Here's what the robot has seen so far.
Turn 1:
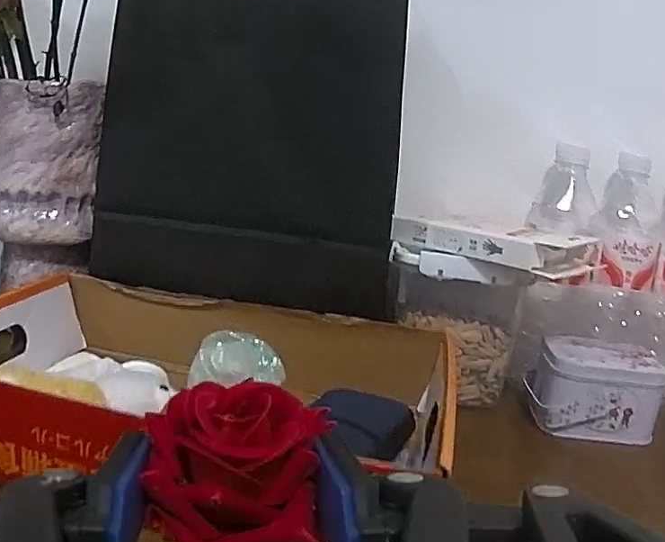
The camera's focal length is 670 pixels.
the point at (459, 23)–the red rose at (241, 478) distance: 557 mm
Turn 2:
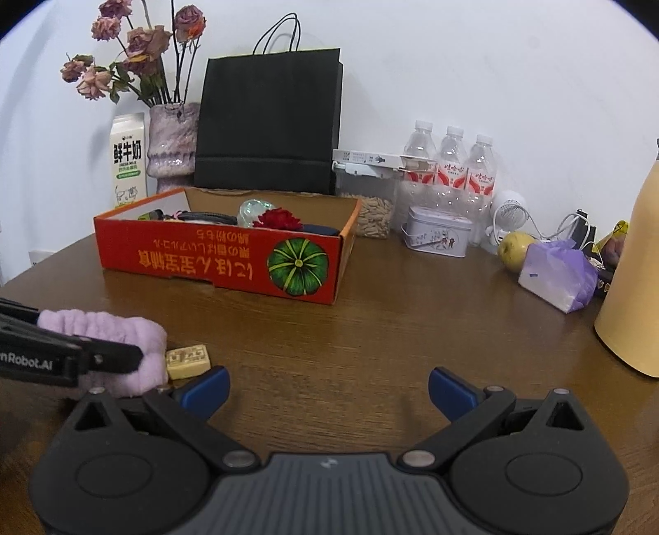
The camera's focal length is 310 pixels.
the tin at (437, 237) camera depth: 467 mm
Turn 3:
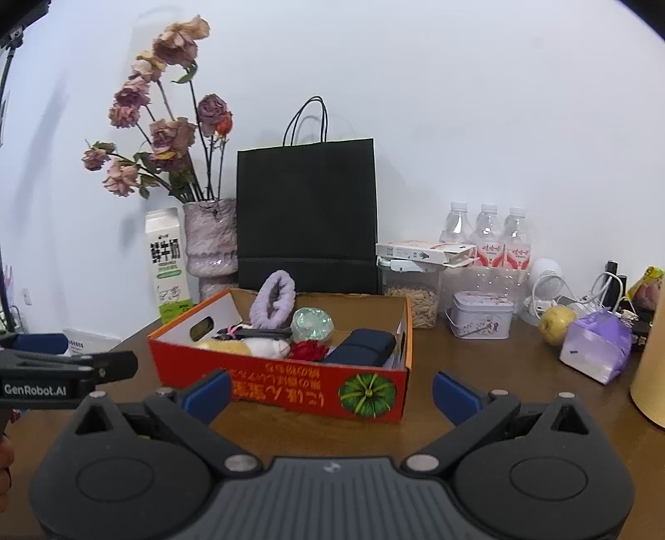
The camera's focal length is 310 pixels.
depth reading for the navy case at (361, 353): 391 mm
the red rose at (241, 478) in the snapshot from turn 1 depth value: 115 mm
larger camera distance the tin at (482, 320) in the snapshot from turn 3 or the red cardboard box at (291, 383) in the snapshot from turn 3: the tin
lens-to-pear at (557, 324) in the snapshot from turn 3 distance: 407 mm
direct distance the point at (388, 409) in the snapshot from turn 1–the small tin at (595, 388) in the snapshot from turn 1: 179 mm
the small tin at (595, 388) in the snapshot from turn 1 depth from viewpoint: 489 mm
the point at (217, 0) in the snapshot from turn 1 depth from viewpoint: 508 mm
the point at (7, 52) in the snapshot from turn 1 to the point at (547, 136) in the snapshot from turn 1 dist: 497 mm
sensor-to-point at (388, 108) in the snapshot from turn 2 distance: 502 mm
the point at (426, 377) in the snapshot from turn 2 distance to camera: 216 mm
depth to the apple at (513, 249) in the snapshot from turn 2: 418 mm
